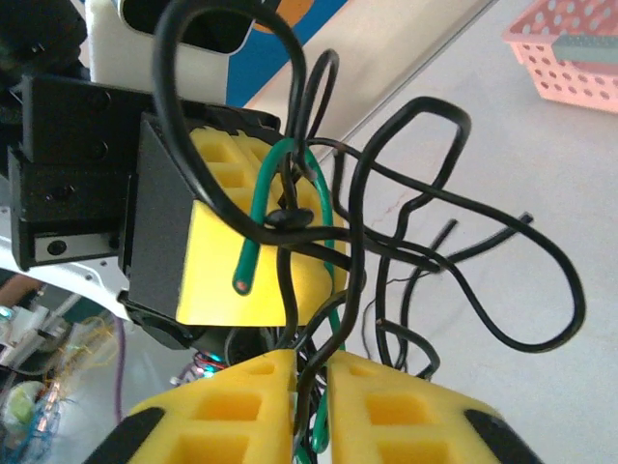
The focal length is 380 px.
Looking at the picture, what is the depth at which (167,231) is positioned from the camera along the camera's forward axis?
0.102 meters

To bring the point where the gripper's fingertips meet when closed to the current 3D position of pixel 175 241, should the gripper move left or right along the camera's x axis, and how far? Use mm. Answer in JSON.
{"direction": "left", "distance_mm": 36}

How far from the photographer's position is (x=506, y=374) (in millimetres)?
250

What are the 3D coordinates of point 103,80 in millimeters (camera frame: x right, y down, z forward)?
(-68, -51, 126)

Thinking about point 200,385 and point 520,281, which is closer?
point 200,385

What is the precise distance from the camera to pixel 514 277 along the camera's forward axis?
28.6cm

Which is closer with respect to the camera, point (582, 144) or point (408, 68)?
point (582, 144)

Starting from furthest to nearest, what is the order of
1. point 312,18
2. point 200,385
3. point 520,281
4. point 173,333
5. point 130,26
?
1. point 312,18
2. point 173,333
3. point 520,281
4. point 130,26
5. point 200,385

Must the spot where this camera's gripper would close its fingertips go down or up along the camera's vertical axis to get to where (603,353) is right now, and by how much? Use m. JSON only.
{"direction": "down", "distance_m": 0.038}

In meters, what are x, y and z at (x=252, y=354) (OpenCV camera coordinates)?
(-0.061, 0.137, 0.426)

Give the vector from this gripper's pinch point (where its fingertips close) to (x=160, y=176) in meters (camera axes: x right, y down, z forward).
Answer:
(-0.041, -0.049, 0.009)

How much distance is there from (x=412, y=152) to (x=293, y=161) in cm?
39.3

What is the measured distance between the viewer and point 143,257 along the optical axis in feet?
0.376

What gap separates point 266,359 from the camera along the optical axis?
0.084 meters

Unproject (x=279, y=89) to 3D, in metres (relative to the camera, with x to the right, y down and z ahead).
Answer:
(-0.046, -0.237, 0.629)

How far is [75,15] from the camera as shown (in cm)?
16.2

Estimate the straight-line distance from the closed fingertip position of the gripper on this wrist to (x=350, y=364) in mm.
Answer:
16

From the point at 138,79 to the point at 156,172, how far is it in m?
0.047

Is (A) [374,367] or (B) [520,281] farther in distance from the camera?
(B) [520,281]

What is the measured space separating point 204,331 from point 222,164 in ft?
1.071

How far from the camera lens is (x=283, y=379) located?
7.5cm

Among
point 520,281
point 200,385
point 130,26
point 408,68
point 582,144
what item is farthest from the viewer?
point 408,68

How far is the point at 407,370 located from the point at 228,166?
0.823 ft

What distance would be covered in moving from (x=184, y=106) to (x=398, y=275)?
28.1 cm

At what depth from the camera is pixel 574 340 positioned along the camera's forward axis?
0.236 meters

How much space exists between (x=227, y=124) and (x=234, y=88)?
527 millimetres

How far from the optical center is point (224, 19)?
0.122 m
